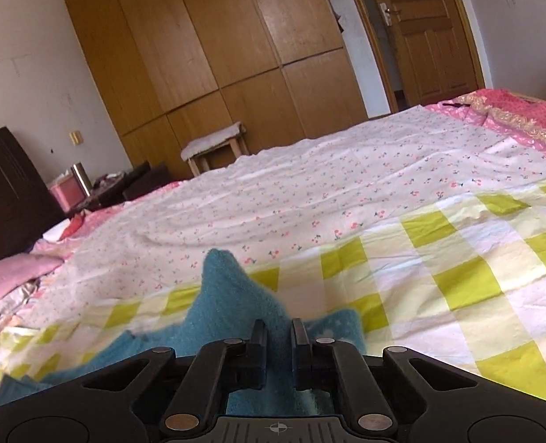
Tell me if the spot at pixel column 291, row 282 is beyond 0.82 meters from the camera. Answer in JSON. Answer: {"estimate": false}
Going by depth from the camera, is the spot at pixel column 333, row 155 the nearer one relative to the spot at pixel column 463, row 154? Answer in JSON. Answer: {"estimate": false}
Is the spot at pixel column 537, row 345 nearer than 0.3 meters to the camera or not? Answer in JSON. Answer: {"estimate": true}
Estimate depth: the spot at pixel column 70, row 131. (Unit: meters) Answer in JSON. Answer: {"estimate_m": 1.683}
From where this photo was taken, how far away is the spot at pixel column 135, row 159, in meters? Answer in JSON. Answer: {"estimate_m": 2.219}
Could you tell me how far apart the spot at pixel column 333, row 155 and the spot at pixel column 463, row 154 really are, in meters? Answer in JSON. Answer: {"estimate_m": 0.296}
